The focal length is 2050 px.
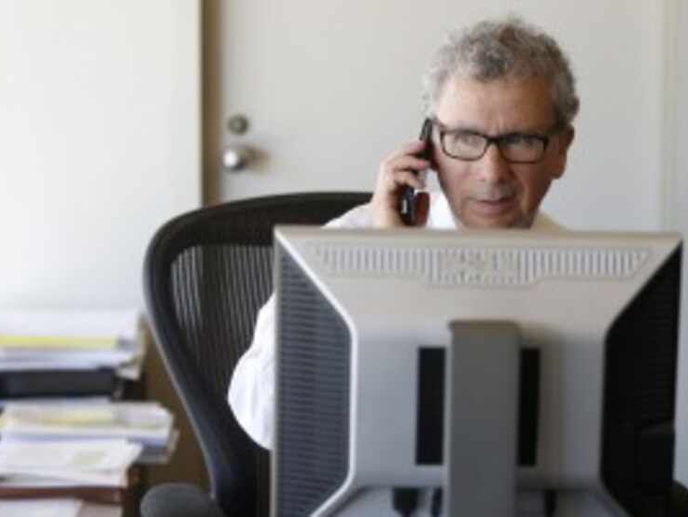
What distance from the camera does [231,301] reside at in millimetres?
2809

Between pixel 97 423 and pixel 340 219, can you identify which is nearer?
pixel 340 219

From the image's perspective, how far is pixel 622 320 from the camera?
5.25 ft

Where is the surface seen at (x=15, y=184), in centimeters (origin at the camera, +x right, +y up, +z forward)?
(-70, 16, 435)

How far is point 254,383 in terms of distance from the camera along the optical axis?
2243 millimetres

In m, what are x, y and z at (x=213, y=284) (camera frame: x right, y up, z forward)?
(-0.18, -0.04, 2.77)

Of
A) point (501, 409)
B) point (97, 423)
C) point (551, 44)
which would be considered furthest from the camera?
point (97, 423)

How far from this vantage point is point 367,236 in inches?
63.2

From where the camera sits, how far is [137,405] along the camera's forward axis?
3.92 metres

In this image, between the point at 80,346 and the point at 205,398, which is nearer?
the point at 205,398

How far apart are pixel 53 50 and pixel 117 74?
14cm

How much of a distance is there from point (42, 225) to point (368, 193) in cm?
161

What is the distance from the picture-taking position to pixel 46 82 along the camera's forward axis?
14.2ft

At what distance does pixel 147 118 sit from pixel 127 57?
0.13 metres

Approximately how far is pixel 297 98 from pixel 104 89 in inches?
16.7

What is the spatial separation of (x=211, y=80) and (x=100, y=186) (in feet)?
1.10

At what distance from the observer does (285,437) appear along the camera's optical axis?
1.65 metres

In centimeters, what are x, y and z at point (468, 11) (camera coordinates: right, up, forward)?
(27, 54, 450)

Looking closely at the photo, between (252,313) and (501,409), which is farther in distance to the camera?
(252,313)

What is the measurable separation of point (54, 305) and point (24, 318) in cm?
25

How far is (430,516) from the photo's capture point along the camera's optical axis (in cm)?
163

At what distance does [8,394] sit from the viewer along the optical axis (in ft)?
12.9

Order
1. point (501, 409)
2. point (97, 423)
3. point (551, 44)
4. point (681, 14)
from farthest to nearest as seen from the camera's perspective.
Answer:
point (681, 14), point (97, 423), point (551, 44), point (501, 409)
